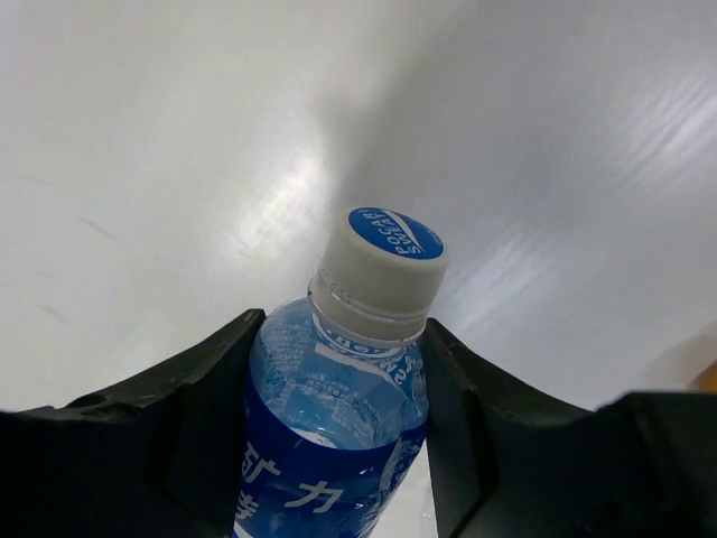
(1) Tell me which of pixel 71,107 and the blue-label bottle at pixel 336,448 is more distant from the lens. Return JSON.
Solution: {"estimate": "pixel 71,107"}
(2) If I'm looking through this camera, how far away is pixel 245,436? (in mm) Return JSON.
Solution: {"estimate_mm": 114}
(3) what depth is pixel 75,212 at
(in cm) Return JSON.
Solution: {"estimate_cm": 22.5}
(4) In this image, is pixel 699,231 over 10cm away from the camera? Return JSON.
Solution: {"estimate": true}
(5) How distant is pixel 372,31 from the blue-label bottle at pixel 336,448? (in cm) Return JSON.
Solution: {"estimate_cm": 16.1}
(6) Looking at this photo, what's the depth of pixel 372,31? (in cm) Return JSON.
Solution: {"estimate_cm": 18.0}
